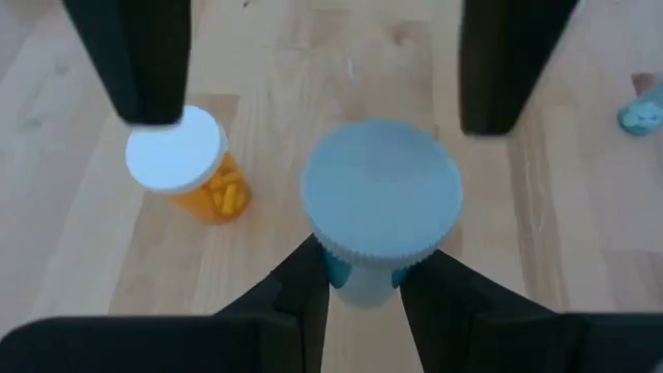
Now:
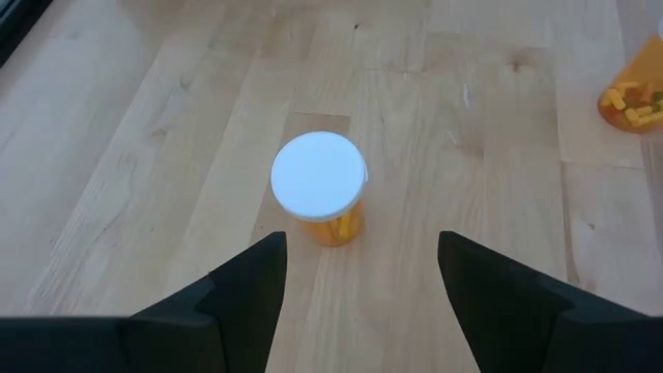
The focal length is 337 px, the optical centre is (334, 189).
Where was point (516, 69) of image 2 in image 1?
[398, 42]
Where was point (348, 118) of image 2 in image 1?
[237, 97]
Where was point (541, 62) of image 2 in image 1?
[420, 35]
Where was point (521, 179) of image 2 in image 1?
hidden
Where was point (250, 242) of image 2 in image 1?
[134, 229]
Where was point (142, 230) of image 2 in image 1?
[13, 227]
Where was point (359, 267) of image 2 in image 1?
[246, 242]
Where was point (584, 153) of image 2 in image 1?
[455, 118]
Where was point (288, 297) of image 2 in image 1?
[175, 279]
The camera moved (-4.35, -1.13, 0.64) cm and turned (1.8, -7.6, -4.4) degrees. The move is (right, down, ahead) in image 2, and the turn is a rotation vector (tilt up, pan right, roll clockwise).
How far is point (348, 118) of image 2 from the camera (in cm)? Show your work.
Same point in image 1: (237, 97)
Lens distortion: small
With the camera's turn undone = (237, 97) rotated by (-1.8, 7.6, 4.4) degrees = (291, 105)
Parallax in x = 291 - 348 = -57 px
Pixels from centre = 291 - 334 = -43 px
Depth = (focal length · move right - pixels from centre · move ahead) / parallax = (337 · (-4.35) - (-43) · 0.64) / (-57) = (-1465.95 - (-27.52)) / (-57) = -1438.43 / (-57) = 25.2 cm
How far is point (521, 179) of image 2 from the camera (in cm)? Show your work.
Same point in image 1: hidden, so can't triangulate
Depth by eye ≈ 21.0 cm
